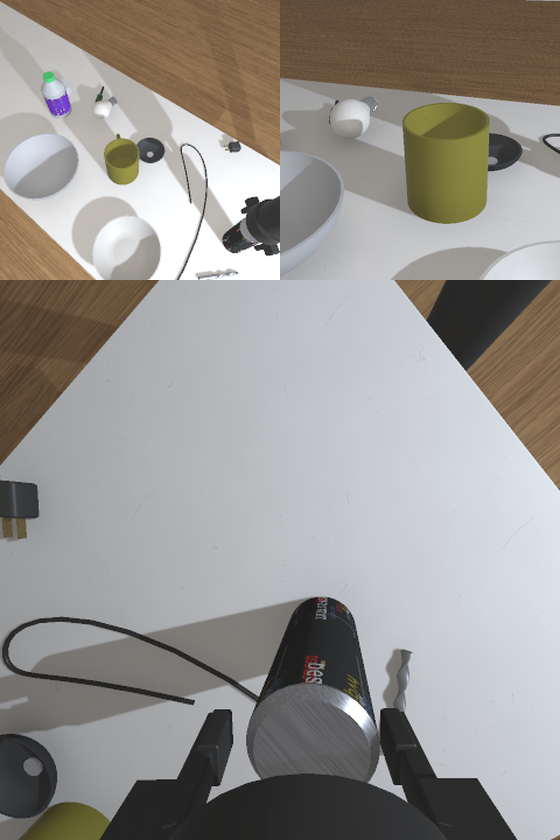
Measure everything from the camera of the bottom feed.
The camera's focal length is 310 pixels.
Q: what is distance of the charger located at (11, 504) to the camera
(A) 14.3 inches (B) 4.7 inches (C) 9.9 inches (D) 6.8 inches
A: C
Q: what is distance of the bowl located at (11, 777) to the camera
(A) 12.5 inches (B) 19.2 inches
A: A
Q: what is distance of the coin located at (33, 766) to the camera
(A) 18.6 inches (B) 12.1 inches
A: B
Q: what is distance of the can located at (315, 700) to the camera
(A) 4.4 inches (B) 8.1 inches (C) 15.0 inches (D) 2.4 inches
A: A
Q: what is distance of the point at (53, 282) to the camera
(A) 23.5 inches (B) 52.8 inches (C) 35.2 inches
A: C
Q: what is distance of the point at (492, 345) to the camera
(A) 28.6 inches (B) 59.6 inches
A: A
